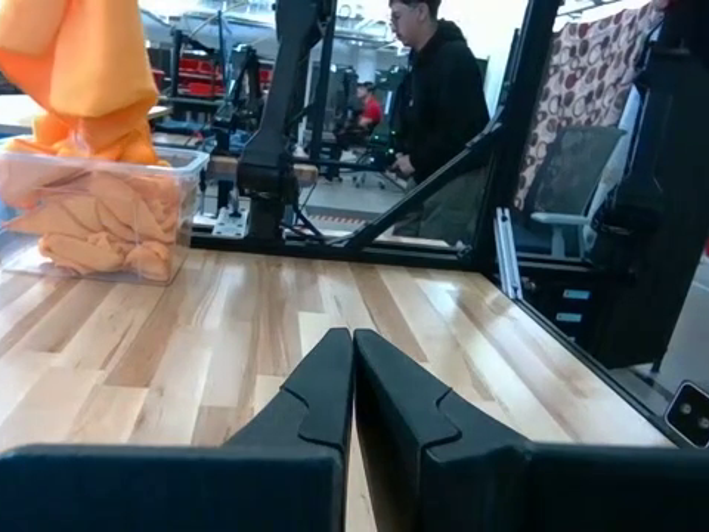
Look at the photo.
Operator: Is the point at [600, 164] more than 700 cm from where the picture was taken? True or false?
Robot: False
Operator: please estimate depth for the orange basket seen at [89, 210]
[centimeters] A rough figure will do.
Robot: Close to 52 cm.
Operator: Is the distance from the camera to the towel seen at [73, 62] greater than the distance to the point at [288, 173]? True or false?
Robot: False
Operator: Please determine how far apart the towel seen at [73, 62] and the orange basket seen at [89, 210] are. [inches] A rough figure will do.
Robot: Just about 6 in.
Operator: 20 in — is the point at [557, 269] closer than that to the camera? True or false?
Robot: False
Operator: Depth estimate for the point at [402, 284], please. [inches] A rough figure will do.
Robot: I'd say 28 in.
